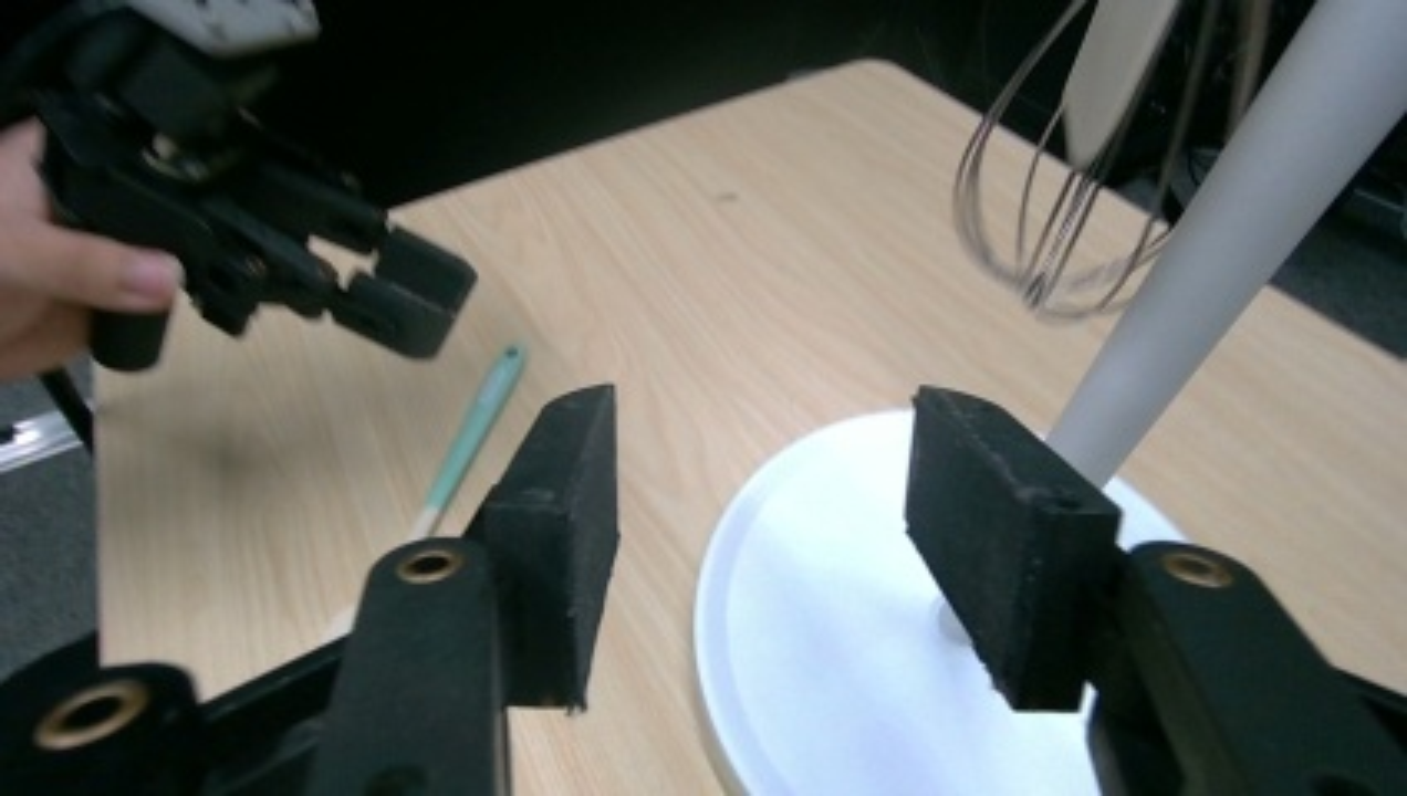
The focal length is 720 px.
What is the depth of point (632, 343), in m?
0.40
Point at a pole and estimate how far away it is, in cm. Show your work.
Location: (1226, 233)
Opposite edges: (1191, 203), (1282, 263)
Size in pixels = sqrt((1282 - 1191)^2 + (263 - 203)^2) = 109 px
Real size ≈ 1.9 cm
Depth = focal length * real size / size in pixels = 720 * 1.9 / 109 = 12.6 cm
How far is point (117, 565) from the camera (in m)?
0.32
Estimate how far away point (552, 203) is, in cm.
48.3
